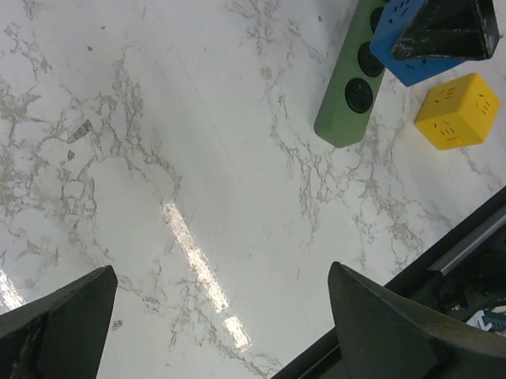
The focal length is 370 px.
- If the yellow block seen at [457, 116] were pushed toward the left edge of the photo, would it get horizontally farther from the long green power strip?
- No.
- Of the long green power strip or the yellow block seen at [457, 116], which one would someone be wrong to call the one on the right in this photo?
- The long green power strip.
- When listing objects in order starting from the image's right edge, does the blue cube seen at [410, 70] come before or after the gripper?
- Before.
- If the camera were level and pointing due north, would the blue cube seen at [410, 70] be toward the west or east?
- East.
